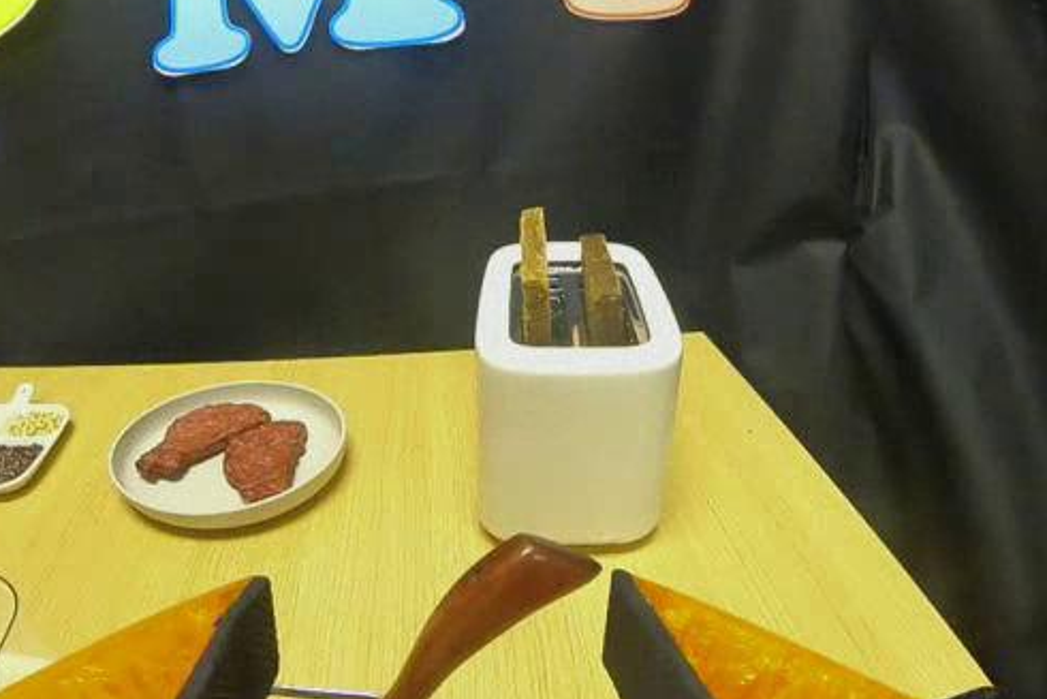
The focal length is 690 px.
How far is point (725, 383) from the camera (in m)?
0.600
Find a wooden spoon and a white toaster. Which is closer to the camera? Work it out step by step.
Wooden spoon: at (413, 697), depth ≈ 18.7 cm
White toaster: at (577, 409), depth ≈ 37.4 cm
Depths: 18.7 < 37.4
Closer to the camera: wooden spoon
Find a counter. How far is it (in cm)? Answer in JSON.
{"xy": [776, 524], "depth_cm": 40.5}
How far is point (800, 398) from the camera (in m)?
0.830
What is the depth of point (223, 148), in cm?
74.3
